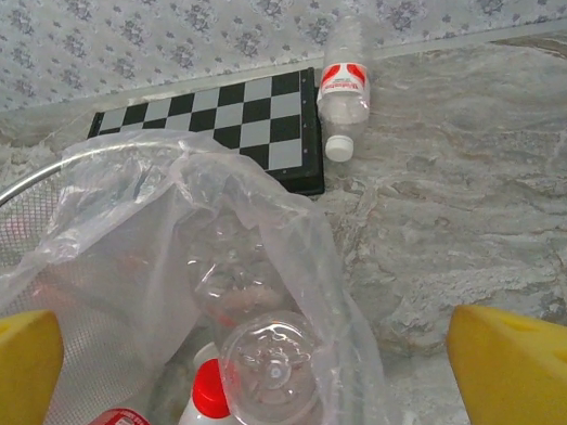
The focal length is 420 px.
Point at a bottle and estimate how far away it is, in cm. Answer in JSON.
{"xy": [344, 87], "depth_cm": 51.2}
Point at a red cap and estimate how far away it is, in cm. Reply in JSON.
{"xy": [209, 400], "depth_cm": 25.0}
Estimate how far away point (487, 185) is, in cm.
45.3
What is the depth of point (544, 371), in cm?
6.5
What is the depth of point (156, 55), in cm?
71.2
